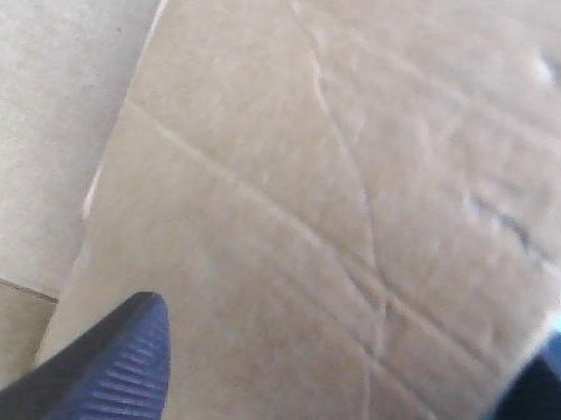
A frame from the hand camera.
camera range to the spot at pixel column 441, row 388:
10.5 centimeters.
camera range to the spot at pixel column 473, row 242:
9.9 centimeters.
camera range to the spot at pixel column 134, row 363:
10.4 centimeters.
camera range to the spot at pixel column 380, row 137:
10.7 centimeters.
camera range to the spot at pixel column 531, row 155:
9.4 centimeters.
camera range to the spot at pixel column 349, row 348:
11.3 centimeters.
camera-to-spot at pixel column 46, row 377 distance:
9.0 centimeters.
